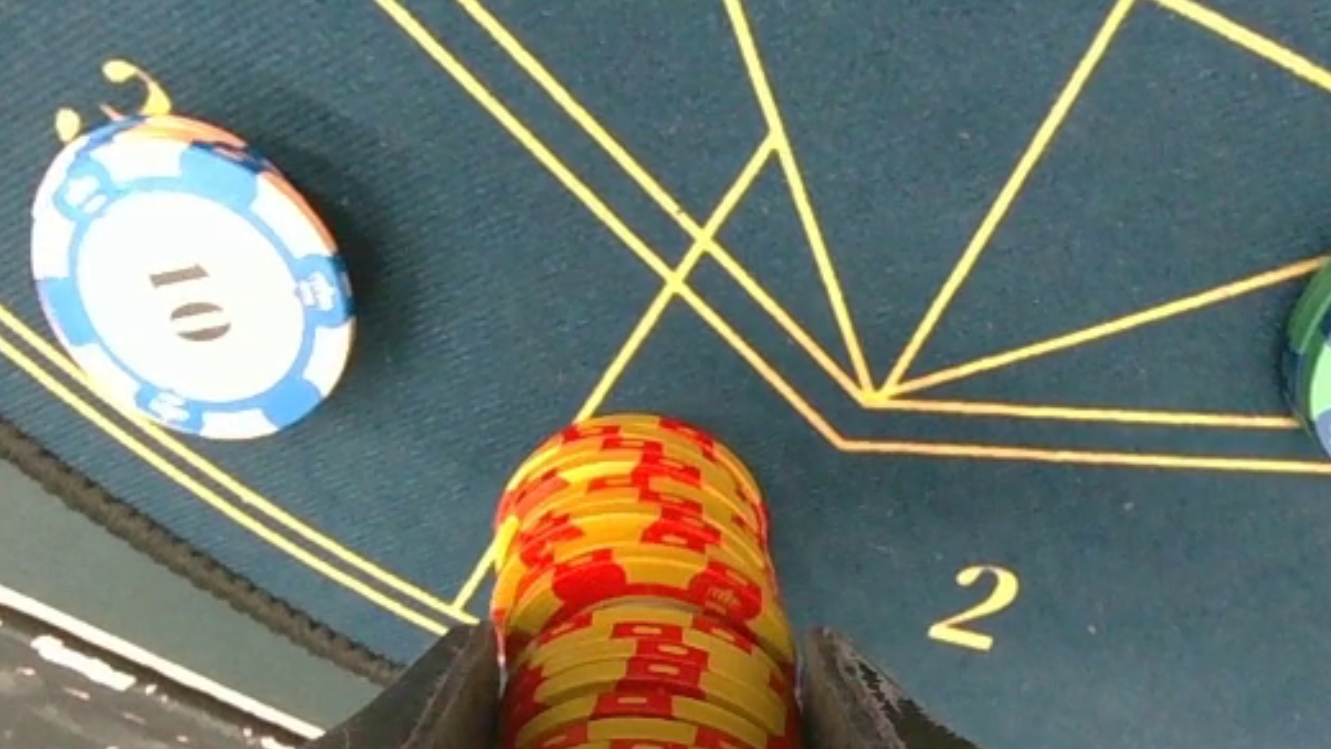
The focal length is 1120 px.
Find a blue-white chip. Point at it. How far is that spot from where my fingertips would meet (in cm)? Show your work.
Where the fingertips would meet: pixel (650, 715), depth ≈ 14.8 cm
Blue-white chip: pixel (185, 265), depth ≈ 13.7 cm
Ahead = object depth − fingertip depth = 13.7 − 14.8 = -1.1 cm
Right of the fingertips ≈ -5.7 cm
Down from the fingertips ≈ -5.7 cm
Straight-line distance = √(ahead² + right² + down²) = √((-1.1)² + (-5.7)² + (-5.7)²) = 8.1 cm
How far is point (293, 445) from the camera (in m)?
0.171
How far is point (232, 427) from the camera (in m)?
0.150
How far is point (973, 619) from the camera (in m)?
0.180
